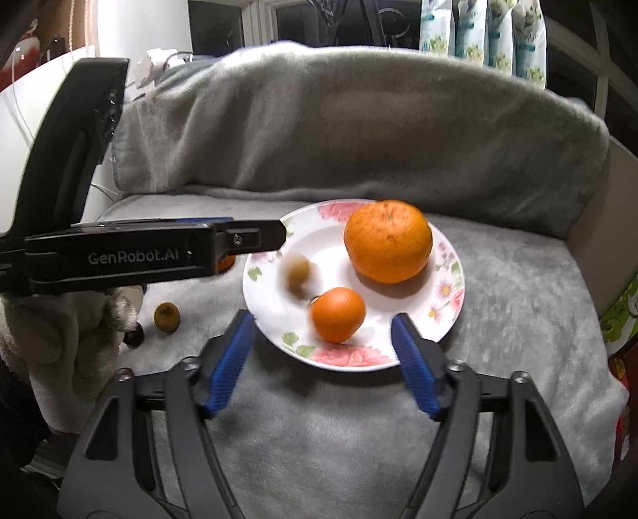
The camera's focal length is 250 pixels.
> After a quarter turn to the right, which edge would the flowered white plate at x=430, y=298 be closer to, the bottom or top?
bottom
> If the image were rotated 180 degrees, which side would the flowered white plate at x=430, y=298 be on, left or right?
left
